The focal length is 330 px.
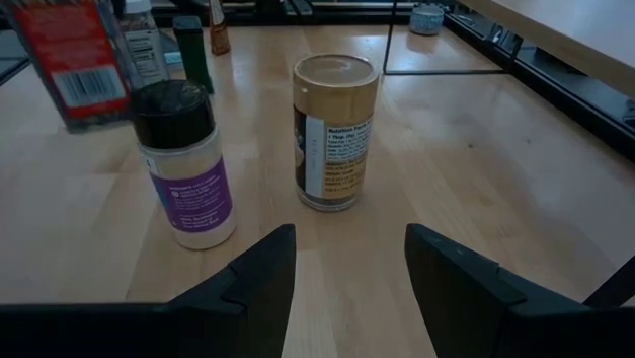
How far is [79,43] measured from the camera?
1.042ft

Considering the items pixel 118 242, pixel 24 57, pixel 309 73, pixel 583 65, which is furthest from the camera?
pixel 24 57

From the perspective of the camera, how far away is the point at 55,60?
31.7 cm

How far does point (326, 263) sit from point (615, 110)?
0.403 metres

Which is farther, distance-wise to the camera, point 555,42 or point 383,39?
point 383,39

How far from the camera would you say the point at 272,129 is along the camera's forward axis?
0.369 metres

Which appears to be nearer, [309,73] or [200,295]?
[200,295]

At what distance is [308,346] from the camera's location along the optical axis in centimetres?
19.3

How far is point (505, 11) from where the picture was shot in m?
0.220

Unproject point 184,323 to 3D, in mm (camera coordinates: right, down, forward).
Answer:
(-15, 17, 38)

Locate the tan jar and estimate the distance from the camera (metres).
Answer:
(336, 131), 0.224 metres

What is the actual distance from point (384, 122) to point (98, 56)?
311 mm

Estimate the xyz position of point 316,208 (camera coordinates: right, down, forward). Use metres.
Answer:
(-0.001, 0.024, 0.274)

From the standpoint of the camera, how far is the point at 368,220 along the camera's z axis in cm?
27.0

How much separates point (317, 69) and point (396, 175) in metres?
0.135

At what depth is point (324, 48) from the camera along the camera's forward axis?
56.8cm

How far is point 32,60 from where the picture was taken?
31.2cm

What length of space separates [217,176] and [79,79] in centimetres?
24.2
